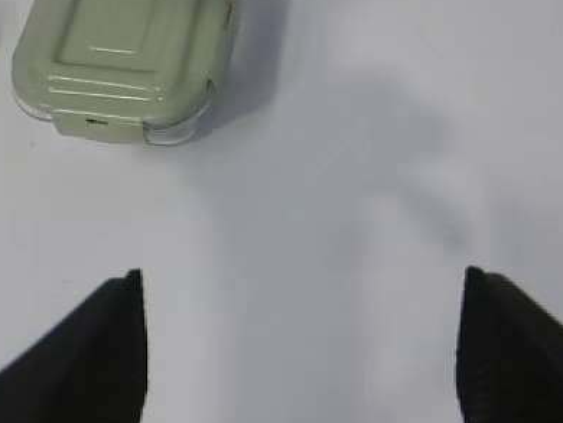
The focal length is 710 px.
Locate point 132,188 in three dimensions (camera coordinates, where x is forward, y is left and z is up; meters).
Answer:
(0.390, 0.081, 0.013)

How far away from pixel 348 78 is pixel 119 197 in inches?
5.82

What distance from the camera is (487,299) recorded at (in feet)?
0.346

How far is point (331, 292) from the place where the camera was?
1.187 feet

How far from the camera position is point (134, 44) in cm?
36.2

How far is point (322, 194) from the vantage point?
1.259 feet

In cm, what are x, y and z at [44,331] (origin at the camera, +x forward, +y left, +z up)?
(36.2, 11.7, -5.9)

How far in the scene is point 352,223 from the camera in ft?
1.234

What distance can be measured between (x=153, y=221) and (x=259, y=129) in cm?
7.9

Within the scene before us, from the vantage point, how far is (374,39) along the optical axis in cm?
42.3

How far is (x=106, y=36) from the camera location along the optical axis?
0.364 meters

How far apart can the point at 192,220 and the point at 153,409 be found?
0.097 m

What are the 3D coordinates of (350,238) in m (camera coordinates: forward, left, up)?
(0.372, -0.036, -0.014)

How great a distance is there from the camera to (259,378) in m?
0.347

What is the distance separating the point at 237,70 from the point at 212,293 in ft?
0.454

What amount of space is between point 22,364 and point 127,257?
0.944 feet

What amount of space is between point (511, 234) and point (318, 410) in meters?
0.135

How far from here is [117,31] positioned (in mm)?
365
